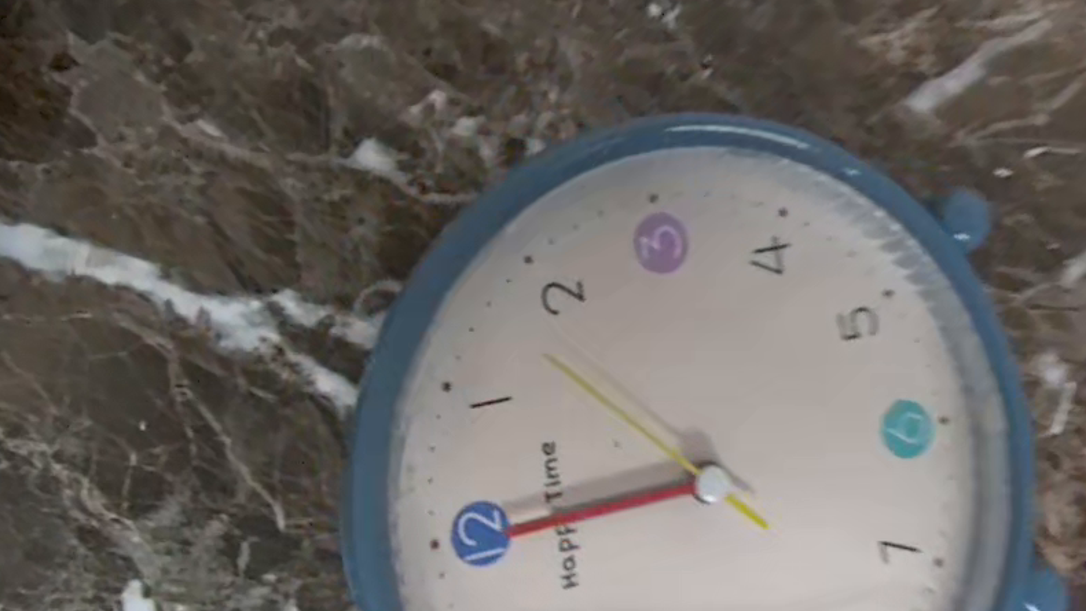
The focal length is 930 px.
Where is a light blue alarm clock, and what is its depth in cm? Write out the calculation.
Pixel: (700, 575)
Endpoints: (347, 569), (1030, 429)
Apparent span = √((1030 - 347)² + (569 - 429)²) = 697 px
Physical span ≈ 12.2 cm
Distance = focal length · physical span / apparent span = 930 · 12.2 / 697 = 16.3 cm
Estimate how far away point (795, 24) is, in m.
0.209
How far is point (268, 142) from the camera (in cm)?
18.5
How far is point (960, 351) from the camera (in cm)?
17.4
